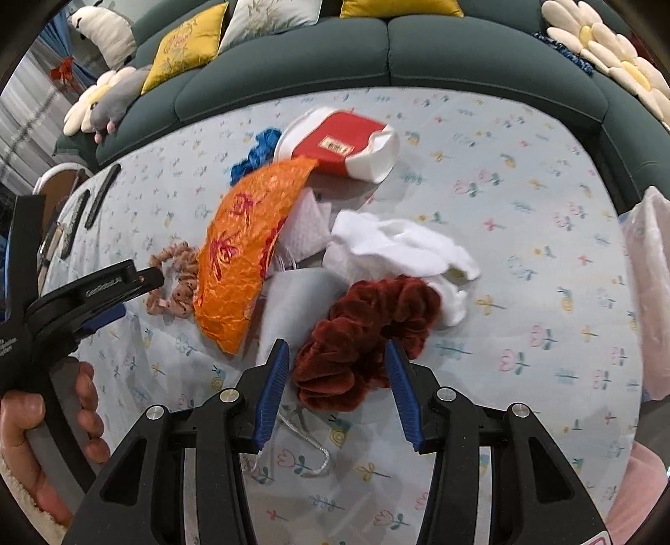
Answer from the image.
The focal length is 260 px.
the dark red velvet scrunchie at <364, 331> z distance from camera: 124 millimetres
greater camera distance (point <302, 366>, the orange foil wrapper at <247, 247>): the orange foil wrapper at <247, 247>
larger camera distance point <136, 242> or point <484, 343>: point <136, 242>
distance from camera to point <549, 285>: 147 millimetres
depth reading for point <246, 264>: 156 millimetres
